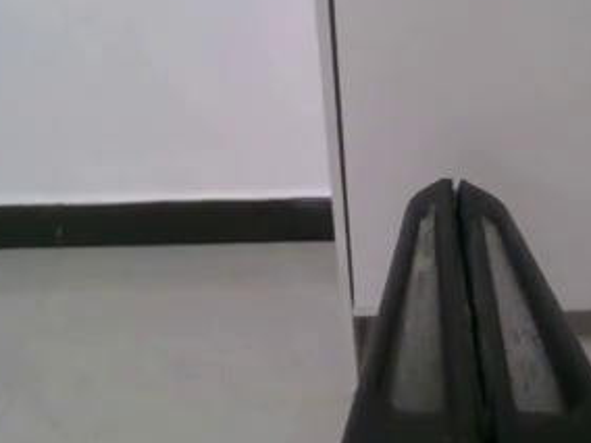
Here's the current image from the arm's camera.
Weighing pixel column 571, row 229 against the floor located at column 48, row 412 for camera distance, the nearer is pixel column 571, row 229.
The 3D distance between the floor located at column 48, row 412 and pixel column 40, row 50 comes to 327 mm.
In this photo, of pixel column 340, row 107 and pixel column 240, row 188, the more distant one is pixel column 240, row 188.
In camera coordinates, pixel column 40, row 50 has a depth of 658 mm.
